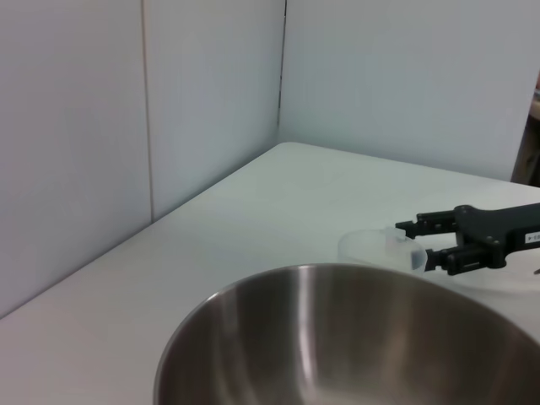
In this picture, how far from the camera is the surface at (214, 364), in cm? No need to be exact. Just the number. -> 32
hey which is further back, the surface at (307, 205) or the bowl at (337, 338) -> surface at (307, 205)
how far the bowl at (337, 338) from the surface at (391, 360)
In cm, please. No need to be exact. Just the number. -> 4
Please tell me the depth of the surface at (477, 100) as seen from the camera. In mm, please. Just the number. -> 775
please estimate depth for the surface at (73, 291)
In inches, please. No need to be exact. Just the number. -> 19
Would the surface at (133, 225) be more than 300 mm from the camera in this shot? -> Yes
